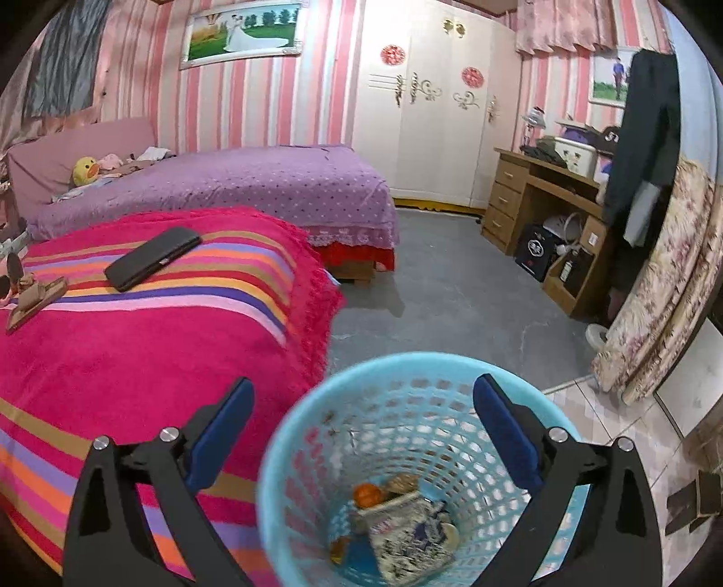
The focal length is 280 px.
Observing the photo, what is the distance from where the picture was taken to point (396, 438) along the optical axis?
0.282 m

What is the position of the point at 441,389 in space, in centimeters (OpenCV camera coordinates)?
(7.6, 9.0, 25.1)

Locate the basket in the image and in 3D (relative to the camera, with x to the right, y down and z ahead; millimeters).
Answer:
(407, 407), at (44, 110, 260)

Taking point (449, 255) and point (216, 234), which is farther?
point (449, 255)

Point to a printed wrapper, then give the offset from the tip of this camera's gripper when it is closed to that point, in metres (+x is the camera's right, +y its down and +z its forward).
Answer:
[407,533], offset (0.051, 0.240, 0.104)

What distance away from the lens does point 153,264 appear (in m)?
0.288

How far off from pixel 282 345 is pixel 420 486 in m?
0.273

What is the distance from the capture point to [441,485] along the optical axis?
307mm

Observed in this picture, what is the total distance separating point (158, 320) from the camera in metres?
0.224

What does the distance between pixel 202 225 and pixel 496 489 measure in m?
0.560

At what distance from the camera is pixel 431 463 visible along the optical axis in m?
0.302

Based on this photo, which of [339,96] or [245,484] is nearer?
[245,484]

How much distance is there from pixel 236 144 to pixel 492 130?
257.5cm

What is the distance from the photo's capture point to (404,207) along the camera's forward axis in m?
2.449

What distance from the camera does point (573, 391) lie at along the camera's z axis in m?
0.806

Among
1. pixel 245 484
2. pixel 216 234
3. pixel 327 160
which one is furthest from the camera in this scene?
pixel 327 160

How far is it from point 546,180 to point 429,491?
189.8cm

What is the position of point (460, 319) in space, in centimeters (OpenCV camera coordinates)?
(41.8, 9.7, 114.4)

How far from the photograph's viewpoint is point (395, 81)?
5.876 feet

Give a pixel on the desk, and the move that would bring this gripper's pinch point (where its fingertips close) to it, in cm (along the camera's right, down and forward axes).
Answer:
[533,190], offset (116.1, -75.7, 140.6)
